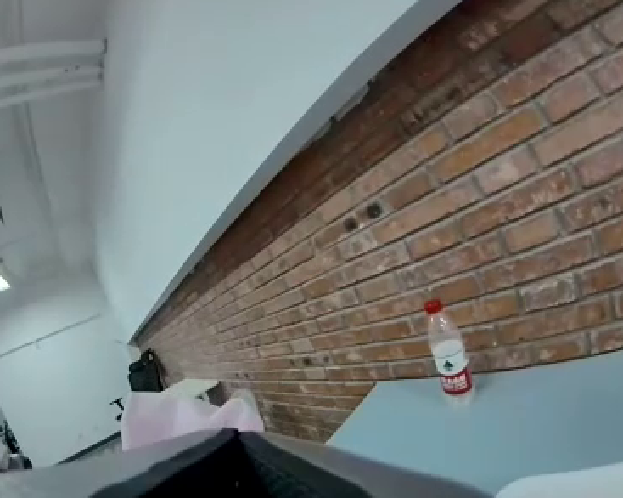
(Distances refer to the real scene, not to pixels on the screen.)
Please estimate how far the spot at pixel (274, 373) lies from the spot at pixel (58, 267). Roughly is fine.

432 cm.

In this picture, how far from the camera is the spot at pixel (274, 342)? Roughly is fine.

99 cm.

is the spot at pixel (189, 320) closer than 400 cm to the camera
True or false?

True.

